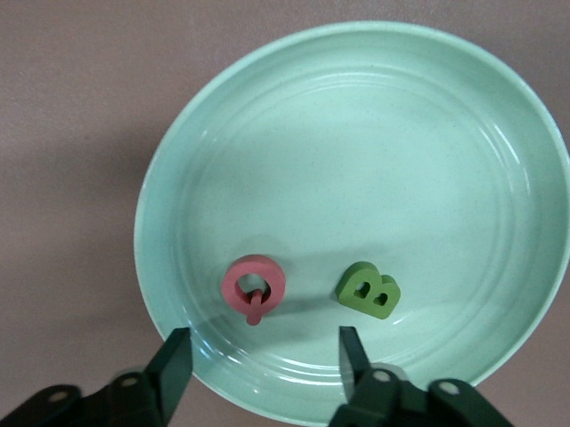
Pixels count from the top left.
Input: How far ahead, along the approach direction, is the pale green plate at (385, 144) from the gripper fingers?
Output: 0.8 centimeters
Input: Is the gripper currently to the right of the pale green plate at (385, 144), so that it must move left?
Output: No
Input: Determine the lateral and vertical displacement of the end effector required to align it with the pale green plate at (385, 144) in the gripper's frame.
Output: Right 5.7 centimeters, up 9.2 centimeters
